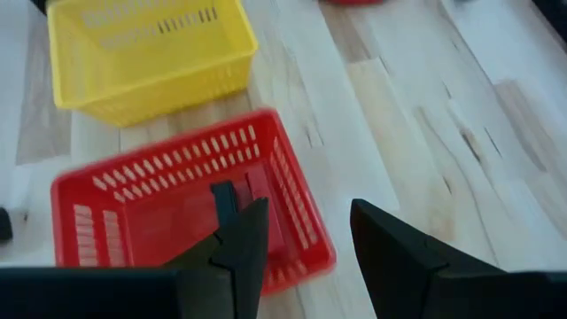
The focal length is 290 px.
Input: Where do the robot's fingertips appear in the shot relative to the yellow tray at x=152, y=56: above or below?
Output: Below.
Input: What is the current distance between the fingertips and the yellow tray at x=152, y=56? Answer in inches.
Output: 10.2 inches.
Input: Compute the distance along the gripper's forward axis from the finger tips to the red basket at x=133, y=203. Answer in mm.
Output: 108 millimeters.
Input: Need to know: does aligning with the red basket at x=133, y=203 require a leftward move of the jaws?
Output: Yes.
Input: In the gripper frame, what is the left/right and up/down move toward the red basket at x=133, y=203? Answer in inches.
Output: Left by 5.2 inches, down by 2.2 inches.
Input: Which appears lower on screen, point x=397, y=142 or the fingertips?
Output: The fingertips.
